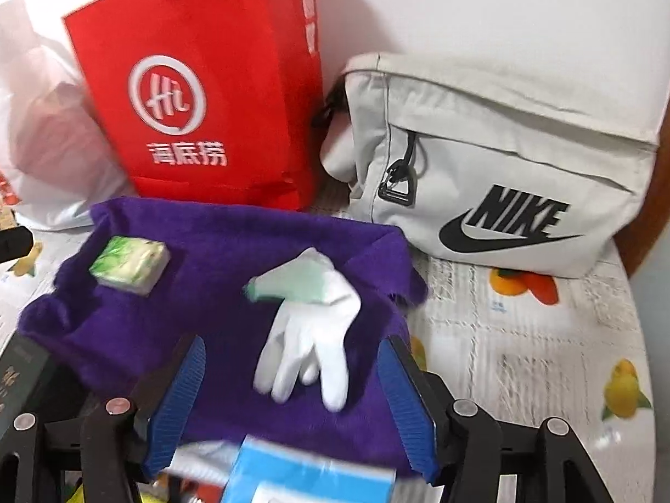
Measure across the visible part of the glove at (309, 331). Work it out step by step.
Physical size ≈ 10.1 cm
Edges: (301, 381), (323, 255)
Size in pixels = √((323 - 301)² + (381 - 255)²) = 128 px
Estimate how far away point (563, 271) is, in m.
0.263
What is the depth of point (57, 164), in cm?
32.7
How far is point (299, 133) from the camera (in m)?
0.300
